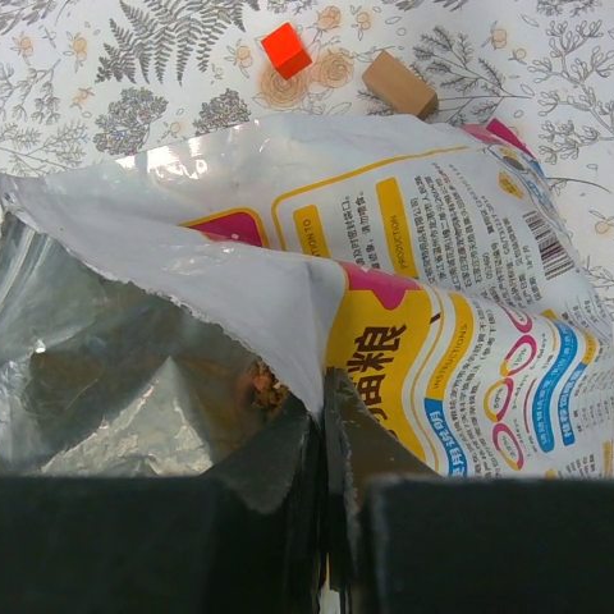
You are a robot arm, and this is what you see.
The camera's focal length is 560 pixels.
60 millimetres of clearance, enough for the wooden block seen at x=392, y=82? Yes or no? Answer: yes
